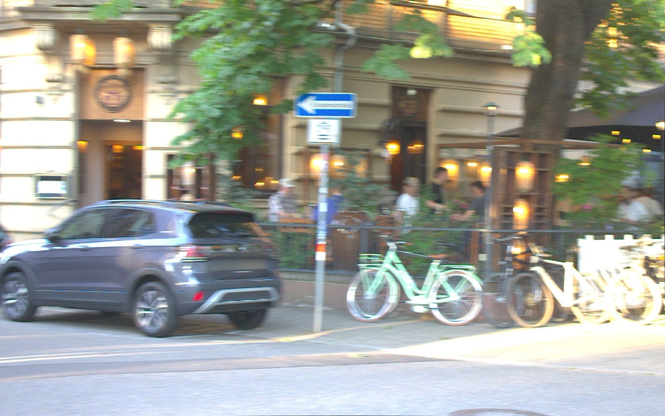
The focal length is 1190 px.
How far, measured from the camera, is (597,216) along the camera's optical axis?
1622cm

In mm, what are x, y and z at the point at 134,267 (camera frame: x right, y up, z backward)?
(-2298, -736, -13932)

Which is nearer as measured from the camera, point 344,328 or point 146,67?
point 344,328

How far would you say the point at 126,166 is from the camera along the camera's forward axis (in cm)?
2652

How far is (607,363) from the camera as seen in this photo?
491 inches

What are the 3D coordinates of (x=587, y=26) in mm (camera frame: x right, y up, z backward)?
(3730, 2554, -17227)

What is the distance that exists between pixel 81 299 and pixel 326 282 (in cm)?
370

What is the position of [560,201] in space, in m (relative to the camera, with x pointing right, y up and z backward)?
(3.61, 0.03, -18.60)

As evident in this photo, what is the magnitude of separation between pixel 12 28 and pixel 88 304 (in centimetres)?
781

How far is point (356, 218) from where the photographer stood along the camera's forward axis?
16597mm

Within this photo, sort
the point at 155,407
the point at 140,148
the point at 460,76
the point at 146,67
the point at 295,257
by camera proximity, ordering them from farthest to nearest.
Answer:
the point at 140,148 > the point at 460,76 > the point at 146,67 > the point at 295,257 > the point at 155,407

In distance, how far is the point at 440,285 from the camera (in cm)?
1523

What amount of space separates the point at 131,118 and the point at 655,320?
9.67 metres

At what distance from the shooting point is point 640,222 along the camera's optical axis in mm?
17606

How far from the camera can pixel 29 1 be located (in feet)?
67.8

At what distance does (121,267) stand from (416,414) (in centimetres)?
619

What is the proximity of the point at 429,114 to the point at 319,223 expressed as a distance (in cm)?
670

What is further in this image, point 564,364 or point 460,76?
point 460,76

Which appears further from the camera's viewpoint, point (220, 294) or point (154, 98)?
point (154, 98)

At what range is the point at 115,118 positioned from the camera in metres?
20.6

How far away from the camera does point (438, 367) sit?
461 inches

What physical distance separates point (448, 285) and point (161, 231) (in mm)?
3800

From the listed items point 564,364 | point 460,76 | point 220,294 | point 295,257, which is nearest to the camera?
point 564,364
